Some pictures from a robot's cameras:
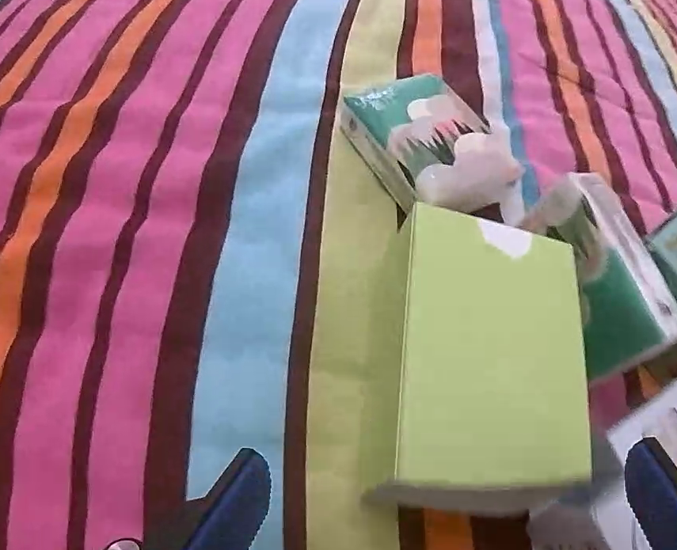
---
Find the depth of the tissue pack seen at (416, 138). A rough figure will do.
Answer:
19cm
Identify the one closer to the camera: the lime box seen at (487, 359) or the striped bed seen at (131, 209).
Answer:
The lime box
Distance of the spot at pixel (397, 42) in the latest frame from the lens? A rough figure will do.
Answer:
26cm
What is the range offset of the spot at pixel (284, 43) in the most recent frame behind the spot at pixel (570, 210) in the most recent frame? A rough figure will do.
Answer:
9cm
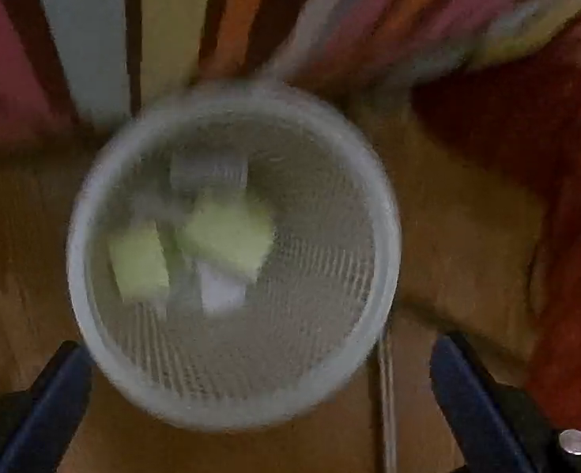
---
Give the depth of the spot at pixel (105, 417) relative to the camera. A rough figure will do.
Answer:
53cm
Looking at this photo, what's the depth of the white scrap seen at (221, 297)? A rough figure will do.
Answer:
55cm
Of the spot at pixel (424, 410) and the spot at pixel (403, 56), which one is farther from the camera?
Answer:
The spot at pixel (424, 410)
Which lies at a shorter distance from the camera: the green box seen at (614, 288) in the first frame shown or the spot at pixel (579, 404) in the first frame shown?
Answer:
The spot at pixel (579, 404) in the first frame shown
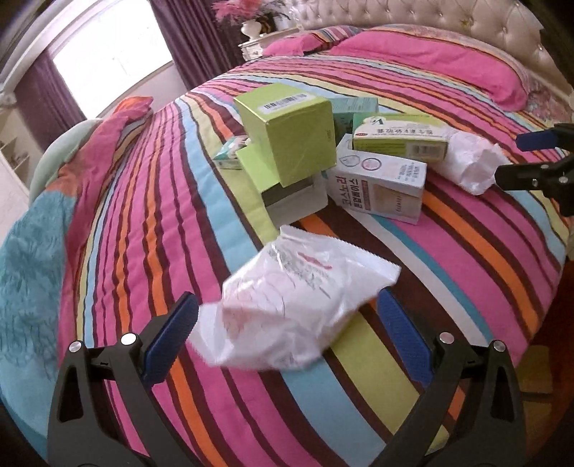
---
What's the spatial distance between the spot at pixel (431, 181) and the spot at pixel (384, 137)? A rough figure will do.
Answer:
7cm
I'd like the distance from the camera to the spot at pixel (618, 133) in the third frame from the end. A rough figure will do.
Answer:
26cm
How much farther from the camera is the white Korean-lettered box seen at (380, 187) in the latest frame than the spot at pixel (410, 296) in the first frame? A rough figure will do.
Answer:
2cm
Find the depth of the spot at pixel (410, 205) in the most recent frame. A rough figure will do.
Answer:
15cm
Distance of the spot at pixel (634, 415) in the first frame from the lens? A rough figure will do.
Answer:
14cm
